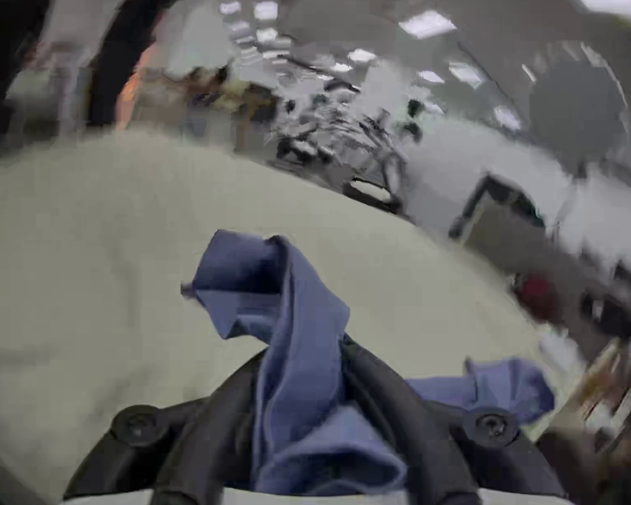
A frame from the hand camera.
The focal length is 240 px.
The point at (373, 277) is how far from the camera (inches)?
Approximately 20.5in.
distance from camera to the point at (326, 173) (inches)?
Approximately 161.4in.
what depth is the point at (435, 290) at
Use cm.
Approximately 59.4cm.
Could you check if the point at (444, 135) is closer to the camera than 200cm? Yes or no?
No.
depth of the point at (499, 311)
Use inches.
Approximately 25.5in.
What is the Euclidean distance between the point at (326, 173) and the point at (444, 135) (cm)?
Approximately 214.3cm.
